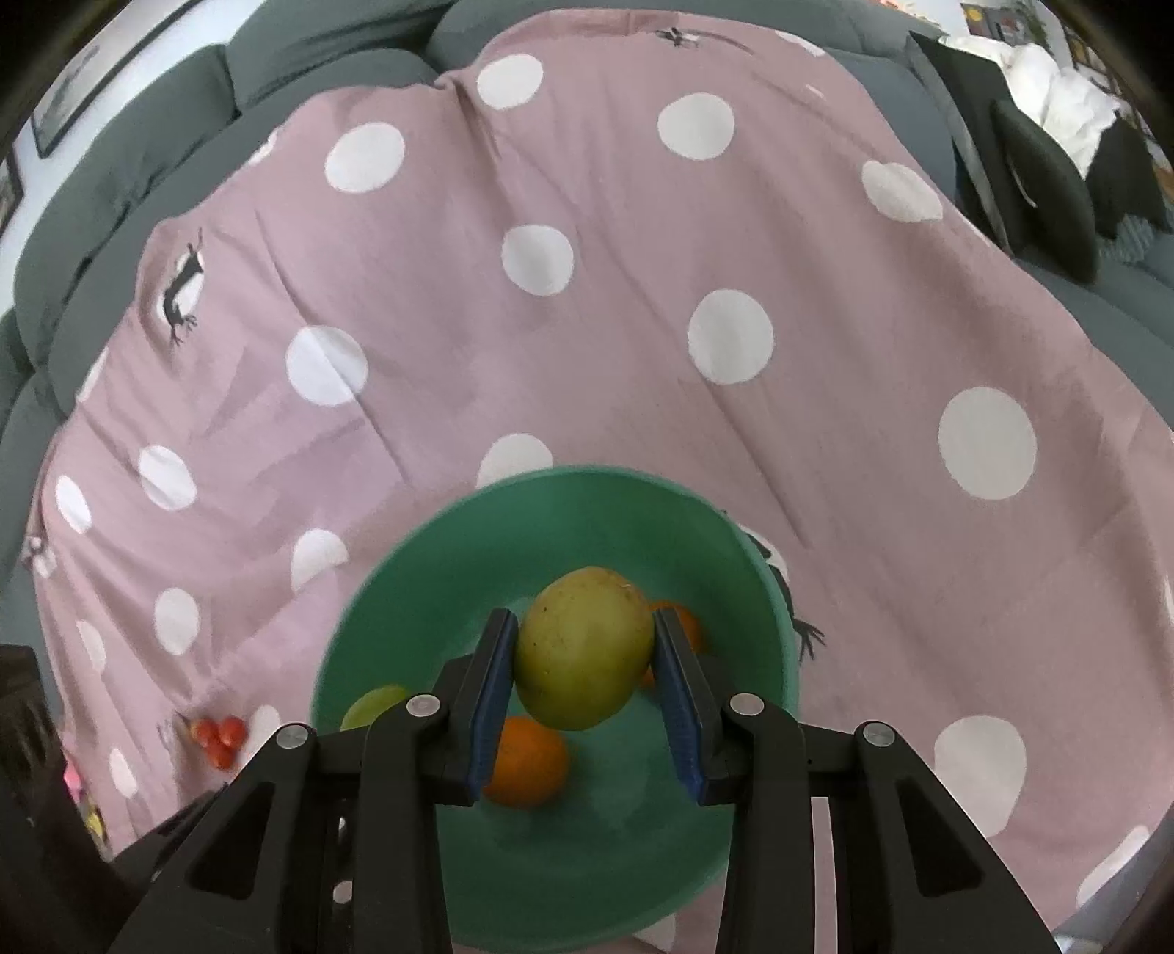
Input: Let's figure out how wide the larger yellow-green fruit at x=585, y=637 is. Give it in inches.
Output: 1.2
